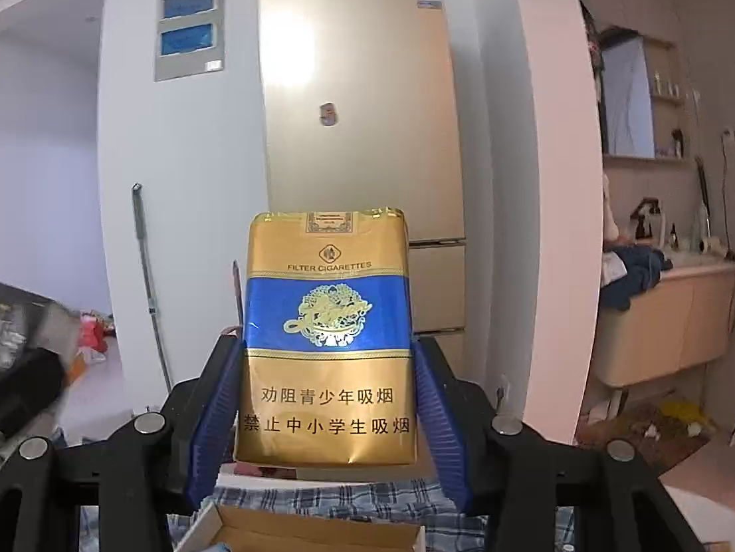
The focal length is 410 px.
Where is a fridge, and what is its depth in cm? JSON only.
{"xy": [355, 46], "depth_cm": 101.6}
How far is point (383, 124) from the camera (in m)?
1.037
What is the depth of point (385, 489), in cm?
46.4
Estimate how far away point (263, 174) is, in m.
1.601
